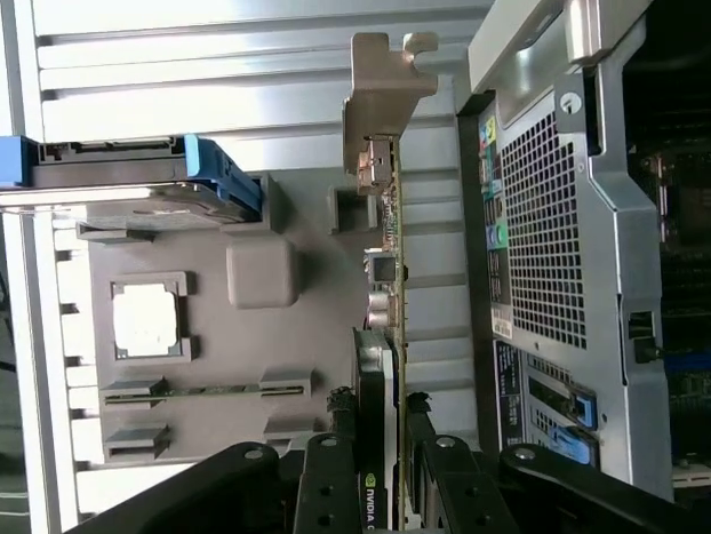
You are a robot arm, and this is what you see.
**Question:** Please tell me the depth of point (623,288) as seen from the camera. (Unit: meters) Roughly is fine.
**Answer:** 0.17 meters or so.

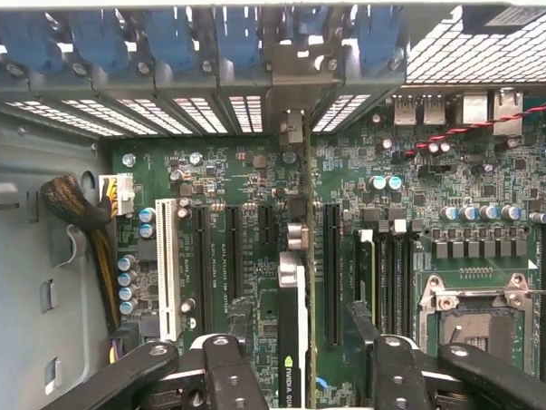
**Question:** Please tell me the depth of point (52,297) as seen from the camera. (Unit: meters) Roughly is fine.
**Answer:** 0.17 meters or so.

